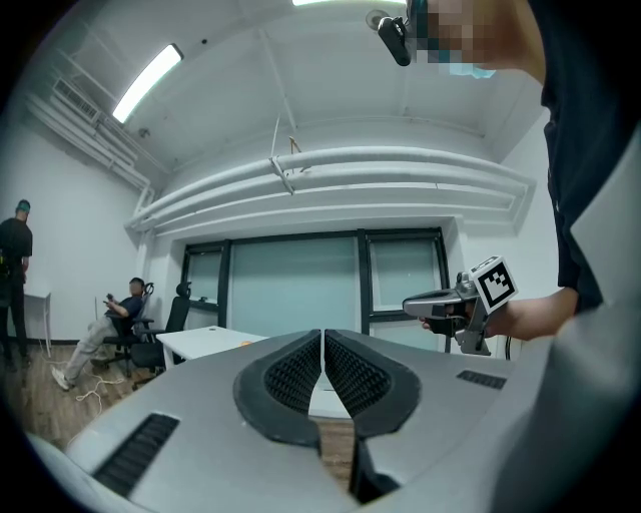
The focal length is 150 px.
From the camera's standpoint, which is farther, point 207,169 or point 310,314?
point 207,169

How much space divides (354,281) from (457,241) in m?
1.129

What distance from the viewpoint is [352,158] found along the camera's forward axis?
0.915 metres

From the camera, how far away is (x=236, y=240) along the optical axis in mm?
1840

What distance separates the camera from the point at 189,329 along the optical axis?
175.4 cm

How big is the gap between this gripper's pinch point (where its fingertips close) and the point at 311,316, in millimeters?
1568

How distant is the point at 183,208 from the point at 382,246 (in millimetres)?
2299

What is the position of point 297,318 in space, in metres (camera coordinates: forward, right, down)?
(1.573, -0.258, 0.686)

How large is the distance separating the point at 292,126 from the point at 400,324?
258.2 centimetres

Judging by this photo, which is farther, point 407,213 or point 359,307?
point 359,307

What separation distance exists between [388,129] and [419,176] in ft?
3.348

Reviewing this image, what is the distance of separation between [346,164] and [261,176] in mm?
735

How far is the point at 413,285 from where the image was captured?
1461 millimetres

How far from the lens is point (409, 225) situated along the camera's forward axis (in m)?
1.463

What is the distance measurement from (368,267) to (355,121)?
1.838 meters

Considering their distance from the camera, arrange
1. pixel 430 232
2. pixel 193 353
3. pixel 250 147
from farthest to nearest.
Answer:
pixel 250 147
pixel 430 232
pixel 193 353

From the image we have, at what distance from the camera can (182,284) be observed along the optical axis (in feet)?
4.479

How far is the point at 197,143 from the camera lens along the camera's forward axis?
1.667m

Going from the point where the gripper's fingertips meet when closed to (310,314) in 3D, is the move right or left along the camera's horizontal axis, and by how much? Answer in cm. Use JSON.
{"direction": "left", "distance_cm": 12.1}

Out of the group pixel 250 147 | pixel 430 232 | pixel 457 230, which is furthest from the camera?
pixel 250 147

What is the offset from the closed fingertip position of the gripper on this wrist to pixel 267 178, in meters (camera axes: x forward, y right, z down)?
(1.053, -0.462, -0.706)

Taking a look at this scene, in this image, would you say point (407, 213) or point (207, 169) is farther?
point (207, 169)

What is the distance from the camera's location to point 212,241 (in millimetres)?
1891

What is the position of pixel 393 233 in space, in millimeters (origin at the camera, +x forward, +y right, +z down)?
(1517, 764, -232)

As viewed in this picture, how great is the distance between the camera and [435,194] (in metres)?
1.210

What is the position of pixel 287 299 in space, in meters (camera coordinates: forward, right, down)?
(1.634, -0.376, 0.488)

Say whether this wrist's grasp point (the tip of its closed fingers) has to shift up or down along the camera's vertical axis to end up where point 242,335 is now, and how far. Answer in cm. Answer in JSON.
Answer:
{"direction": "down", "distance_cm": 64.7}
